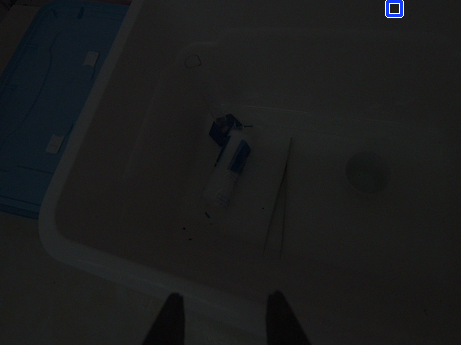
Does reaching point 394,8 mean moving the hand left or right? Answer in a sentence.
From the hand's current position, point 394,8 is to the right.

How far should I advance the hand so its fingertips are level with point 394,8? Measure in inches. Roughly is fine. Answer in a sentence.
Counting only the direction the gripper points, point 394,8 is ahead of the jaw tips by 7 inches.

